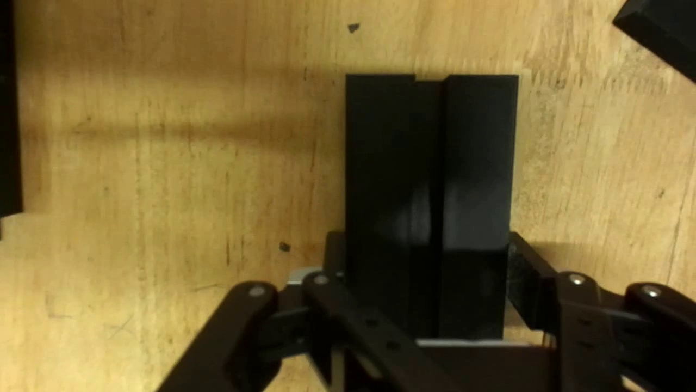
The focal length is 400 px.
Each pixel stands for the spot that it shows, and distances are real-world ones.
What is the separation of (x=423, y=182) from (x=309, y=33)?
2.88 inches

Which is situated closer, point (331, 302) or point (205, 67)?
point (331, 302)

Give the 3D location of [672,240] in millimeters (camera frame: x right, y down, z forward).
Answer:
(135, 18, 167)

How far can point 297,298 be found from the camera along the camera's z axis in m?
0.119

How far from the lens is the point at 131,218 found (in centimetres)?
16.6

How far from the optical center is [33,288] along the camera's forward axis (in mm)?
170

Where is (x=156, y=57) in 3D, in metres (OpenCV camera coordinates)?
(-0.076, -0.055, 0.157)

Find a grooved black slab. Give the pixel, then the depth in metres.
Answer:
(381, 142), 0.143 metres

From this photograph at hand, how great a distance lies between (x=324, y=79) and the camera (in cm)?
15.8

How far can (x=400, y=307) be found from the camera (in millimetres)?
151

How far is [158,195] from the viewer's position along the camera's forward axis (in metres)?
0.165

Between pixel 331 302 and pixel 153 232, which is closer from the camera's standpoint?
pixel 331 302

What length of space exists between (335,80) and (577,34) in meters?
0.096

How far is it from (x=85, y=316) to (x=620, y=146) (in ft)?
0.772

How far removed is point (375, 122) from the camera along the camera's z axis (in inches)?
5.57

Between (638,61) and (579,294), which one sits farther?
(638,61)

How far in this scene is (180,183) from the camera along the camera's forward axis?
0.538 feet

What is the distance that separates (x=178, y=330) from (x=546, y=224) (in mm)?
163
